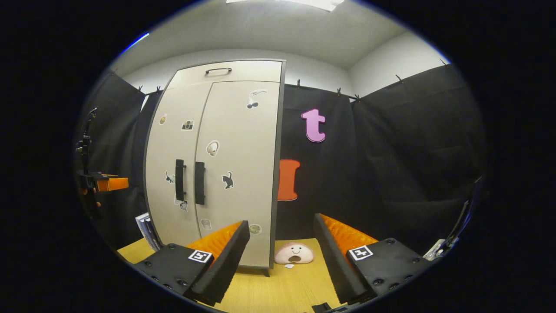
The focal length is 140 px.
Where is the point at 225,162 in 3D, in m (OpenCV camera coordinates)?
(-0.174, 0.009, 0.429)

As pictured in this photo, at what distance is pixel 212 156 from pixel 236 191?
155mm

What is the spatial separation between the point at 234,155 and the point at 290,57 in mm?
1960

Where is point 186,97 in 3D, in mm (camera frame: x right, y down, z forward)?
(-389, -299, 433)

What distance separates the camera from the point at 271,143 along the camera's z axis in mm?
452

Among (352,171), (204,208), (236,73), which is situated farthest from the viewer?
(352,171)

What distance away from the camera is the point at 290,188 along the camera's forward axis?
0.896 meters

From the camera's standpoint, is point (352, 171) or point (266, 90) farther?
point (352, 171)

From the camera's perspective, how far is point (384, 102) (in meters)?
0.745

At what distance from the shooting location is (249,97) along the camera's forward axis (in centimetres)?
45.4

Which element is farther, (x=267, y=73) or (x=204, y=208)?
(x=267, y=73)

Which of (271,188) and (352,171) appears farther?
(352,171)

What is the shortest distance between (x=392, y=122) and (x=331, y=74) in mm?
1356

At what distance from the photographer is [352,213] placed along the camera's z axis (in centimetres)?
94.2

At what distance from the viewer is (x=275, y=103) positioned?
463 mm

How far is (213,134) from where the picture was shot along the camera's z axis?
16.92 inches

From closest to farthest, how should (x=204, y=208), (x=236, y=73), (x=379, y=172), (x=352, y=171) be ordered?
1. (x=204, y=208)
2. (x=236, y=73)
3. (x=379, y=172)
4. (x=352, y=171)

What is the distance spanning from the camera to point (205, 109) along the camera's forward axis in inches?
17.05

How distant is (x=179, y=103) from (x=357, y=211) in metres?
1.372

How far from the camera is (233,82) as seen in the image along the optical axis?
1.485ft

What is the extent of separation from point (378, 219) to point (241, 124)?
1.087 m

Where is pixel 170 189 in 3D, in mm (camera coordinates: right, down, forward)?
(-425, 130, 408)

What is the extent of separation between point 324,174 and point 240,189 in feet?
2.239
